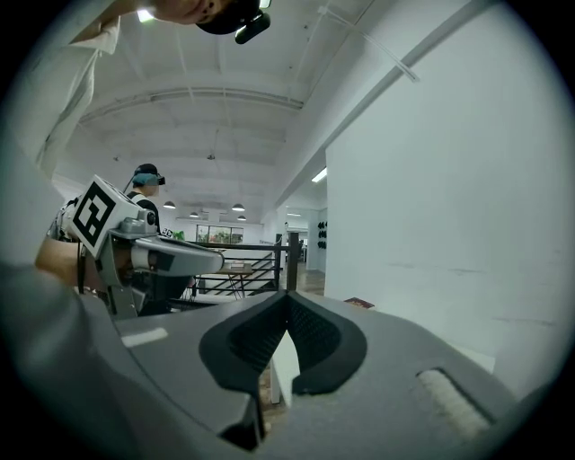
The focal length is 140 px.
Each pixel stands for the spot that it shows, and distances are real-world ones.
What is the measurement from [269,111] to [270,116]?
4.67 inches

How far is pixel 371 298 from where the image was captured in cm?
65.2

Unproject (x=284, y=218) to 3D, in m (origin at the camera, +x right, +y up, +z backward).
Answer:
(-0.124, 0.197, -4.088)

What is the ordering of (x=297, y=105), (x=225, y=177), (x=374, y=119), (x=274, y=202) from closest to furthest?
(x=374, y=119), (x=297, y=105), (x=274, y=202), (x=225, y=177)

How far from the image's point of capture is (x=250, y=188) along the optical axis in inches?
211.48

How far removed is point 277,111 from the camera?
7.058ft

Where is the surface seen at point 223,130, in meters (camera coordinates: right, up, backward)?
(-1.498, 2.176, -2.572)

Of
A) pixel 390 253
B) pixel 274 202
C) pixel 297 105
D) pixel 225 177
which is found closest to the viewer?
pixel 390 253

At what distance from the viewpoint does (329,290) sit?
3.483 ft

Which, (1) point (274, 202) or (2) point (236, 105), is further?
(1) point (274, 202)

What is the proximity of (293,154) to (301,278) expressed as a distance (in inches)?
122.43

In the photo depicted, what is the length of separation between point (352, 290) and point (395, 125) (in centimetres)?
104.4

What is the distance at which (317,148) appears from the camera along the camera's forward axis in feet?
4.396

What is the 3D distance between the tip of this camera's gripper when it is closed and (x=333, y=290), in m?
1.082

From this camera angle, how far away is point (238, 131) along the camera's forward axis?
8.705 ft

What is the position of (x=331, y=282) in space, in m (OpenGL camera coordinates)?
(0.360, -0.475, -1.046)

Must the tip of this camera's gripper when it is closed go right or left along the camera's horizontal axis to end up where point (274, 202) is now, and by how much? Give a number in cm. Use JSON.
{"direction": "left", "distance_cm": 37.7}

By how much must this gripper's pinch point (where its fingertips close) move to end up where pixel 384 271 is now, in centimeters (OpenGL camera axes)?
(51.2, -19.3, -50.3)

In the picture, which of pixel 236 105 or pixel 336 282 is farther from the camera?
pixel 236 105

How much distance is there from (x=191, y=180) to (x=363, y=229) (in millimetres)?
6009

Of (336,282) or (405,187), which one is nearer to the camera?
(405,187)

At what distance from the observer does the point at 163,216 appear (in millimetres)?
4859

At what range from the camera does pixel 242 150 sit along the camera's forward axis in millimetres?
3375

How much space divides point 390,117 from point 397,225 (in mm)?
639

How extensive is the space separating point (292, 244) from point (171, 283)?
2.161 meters

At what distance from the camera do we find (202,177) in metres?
4.576

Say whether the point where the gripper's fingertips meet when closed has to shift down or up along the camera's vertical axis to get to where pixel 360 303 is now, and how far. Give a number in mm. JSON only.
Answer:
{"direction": "down", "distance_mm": 378}
